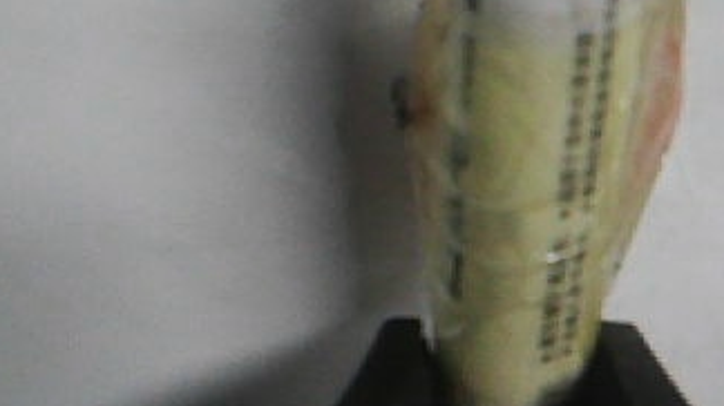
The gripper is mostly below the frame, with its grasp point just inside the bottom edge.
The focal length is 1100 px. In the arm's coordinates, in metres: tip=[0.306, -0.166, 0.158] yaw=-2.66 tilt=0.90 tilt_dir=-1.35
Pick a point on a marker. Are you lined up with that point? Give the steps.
Marker: pixel (557, 45)
Where the gripper would land, going straight down: (508, 404)
Error right in the image: about -0.011 m (measured in the arm's xy plane; from this camera angle, the point appears right of the landing spot)
Error up in the image: about 0.019 m
Image right, in the arm's axes = (cos(yaw), sin(yaw)) = (cos(-2.66), sin(-2.66)) = (-0.886, -0.463)
Image up, in the arm's axes = (-sin(yaw), cos(yaw)) = (0.463, -0.886)
Move = error right * image right + error up * image up = -0.011 * (-0.886, -0.463) + 0.019 * (0.463, -0.886) = (0.019, -0.012) m
Target = tip + move = (0.306, -0.166) + (0.019, -0.012) = (0.325, -0.178) m
Length of the move = sqrt(0.019^2 + (-0.012)^2) = 0.022 m
Lined up (within 0.02 m)? 0.022 >= 0.02, so no
